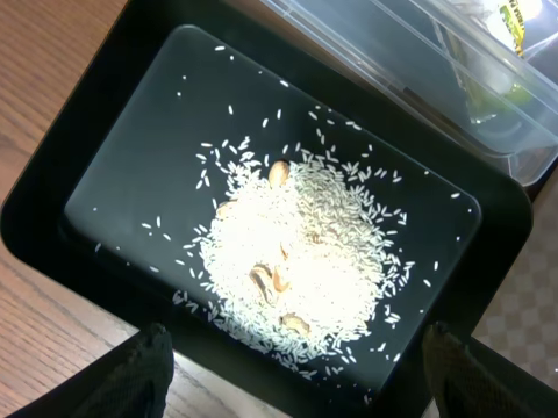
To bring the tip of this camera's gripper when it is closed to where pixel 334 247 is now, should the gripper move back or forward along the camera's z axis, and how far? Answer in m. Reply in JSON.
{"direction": "forward", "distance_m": 0.154}

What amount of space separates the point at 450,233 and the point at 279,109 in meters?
0.145

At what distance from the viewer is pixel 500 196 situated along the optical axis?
0.234m

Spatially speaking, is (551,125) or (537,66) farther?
(537,66)

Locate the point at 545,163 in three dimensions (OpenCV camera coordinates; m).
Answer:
(0.181, -0.031, 0.246)

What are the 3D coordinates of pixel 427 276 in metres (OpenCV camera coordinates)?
(0.102, 0.047, 0.255)

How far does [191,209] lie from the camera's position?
0.255 meters

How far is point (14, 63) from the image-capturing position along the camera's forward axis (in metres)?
0.259

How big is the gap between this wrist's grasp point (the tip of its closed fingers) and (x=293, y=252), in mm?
156

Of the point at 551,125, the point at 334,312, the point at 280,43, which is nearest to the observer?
the point at 551,125

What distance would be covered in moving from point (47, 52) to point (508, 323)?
0.367 m

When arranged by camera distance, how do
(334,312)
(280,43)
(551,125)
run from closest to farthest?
(551,125) < (280,43) < (334,312)

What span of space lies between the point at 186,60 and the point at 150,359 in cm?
22.0

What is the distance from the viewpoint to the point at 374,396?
0.255 metres

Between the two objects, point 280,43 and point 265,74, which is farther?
point 265,74

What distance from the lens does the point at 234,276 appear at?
25.4 cm

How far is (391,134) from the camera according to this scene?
0.809ft

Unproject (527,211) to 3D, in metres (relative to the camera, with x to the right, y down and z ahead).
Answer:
(0.149, 0.002, 0.218)

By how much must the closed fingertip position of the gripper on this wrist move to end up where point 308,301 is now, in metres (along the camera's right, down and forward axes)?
(0.017, 0.028, 0.157)

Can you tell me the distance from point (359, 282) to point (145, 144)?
0.558 feet

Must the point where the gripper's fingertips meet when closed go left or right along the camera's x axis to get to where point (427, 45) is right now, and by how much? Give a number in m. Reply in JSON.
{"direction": "right", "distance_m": 0.073}

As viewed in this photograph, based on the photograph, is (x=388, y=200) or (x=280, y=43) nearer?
(x=280, y=43)

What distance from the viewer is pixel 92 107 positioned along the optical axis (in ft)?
0.767

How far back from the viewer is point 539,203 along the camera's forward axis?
25.4cm

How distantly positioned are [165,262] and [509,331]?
242mm

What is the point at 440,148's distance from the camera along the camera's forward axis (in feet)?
0.768

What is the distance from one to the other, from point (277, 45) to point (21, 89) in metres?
0.175
